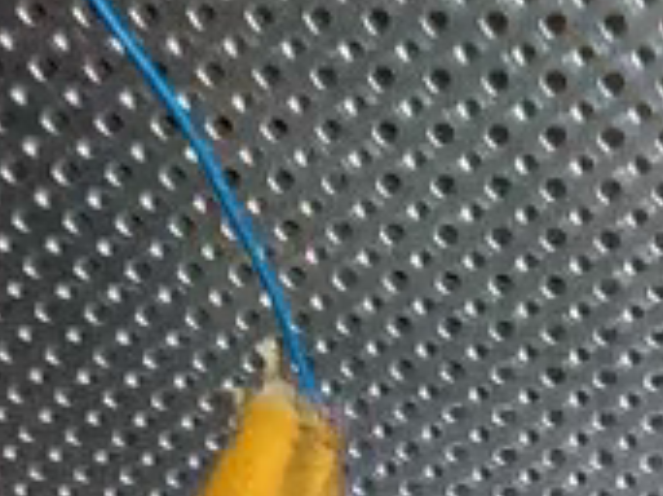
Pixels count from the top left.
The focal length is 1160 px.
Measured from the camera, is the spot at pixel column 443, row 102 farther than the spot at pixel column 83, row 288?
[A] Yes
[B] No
B
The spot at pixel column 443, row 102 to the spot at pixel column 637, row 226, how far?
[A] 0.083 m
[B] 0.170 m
A
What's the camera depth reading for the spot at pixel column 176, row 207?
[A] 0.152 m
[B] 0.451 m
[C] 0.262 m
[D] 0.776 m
B
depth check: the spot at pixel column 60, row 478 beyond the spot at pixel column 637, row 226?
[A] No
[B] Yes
B
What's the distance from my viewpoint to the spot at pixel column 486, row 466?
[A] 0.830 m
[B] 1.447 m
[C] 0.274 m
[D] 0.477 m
D
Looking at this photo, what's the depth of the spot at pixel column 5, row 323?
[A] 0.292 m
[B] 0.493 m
B
